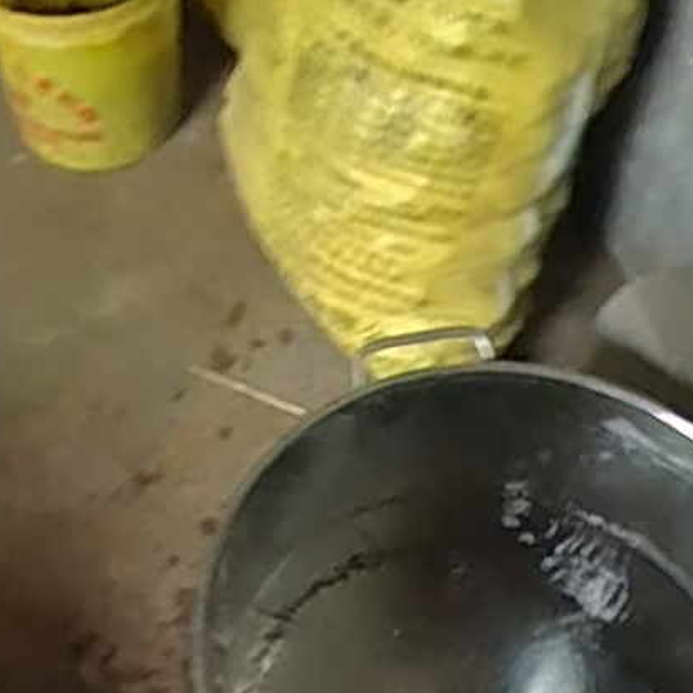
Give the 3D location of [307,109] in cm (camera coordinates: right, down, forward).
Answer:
(-4.0, -24.2, 114.8)

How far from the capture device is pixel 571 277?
1.415 meters

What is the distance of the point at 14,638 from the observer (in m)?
1.108

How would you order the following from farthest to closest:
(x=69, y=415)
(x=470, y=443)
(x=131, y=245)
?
1. (x=131, y=245)
2. (x=69, y=415)
3. (x=470, y=443)

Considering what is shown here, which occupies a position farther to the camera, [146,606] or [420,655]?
[146,606]

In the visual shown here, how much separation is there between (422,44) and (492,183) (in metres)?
0.154

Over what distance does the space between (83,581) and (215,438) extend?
233 mm

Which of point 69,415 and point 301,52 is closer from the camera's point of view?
point 301,52

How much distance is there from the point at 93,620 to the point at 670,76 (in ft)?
2.770

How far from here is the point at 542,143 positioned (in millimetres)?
1106

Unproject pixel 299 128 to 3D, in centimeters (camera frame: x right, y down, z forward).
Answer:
(-4.9, -22.7, 116.5)

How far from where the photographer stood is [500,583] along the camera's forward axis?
0.915 m

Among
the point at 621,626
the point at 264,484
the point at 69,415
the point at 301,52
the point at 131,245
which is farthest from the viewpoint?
the point at 131,245

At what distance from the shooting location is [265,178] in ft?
4.087

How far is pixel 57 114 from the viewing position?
1444mm

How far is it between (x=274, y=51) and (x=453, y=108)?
205 millimetres

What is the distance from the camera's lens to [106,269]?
1395 millimetres

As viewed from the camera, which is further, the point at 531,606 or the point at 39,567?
the point at 39,567

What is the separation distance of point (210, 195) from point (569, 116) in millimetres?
504

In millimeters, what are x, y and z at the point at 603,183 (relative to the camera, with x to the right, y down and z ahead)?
(312, -198, 1388)

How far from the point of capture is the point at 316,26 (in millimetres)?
1093

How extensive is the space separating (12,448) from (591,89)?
0.721 meters

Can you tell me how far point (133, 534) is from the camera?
1175mm
